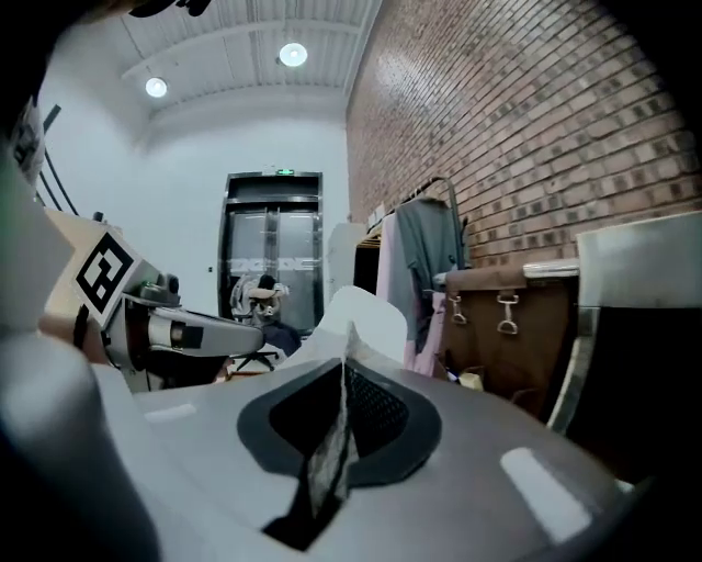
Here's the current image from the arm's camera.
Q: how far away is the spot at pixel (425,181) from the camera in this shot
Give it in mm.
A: 1011 millimetres
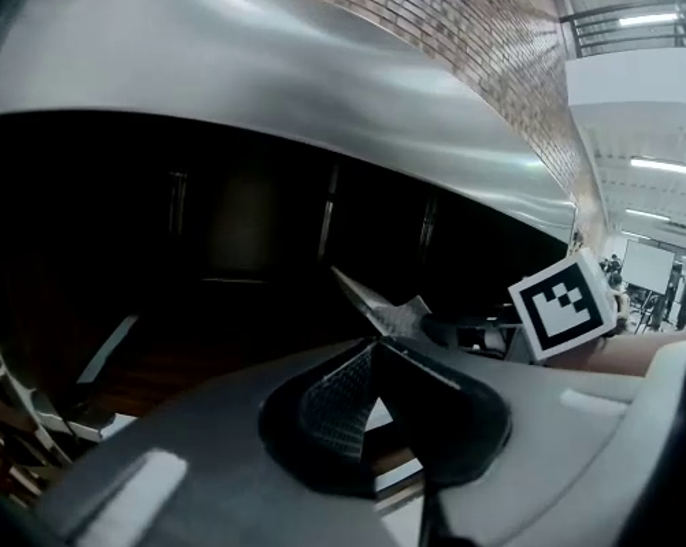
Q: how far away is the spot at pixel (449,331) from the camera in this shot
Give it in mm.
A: 204 millimetres
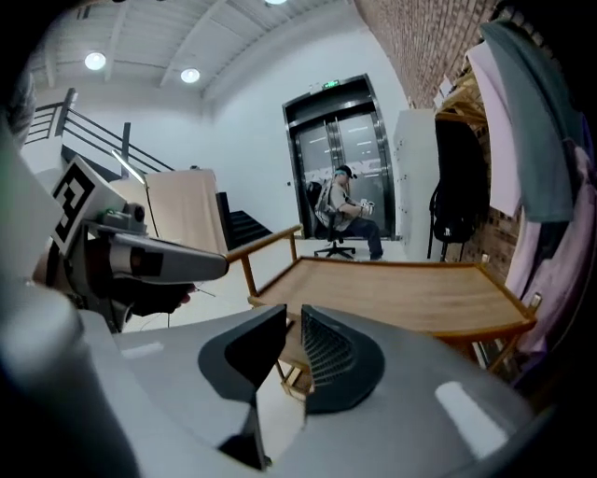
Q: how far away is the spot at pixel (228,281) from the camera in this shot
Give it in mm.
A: 1766 millimetres
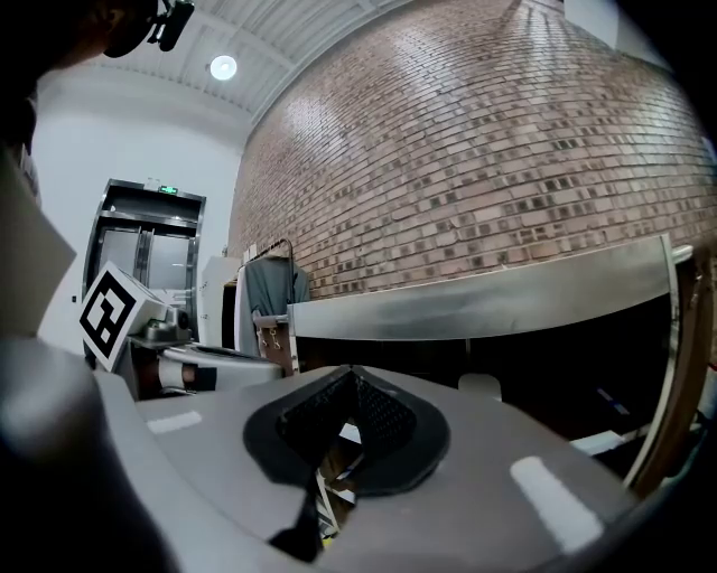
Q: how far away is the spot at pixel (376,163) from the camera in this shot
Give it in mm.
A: 864 millimetres
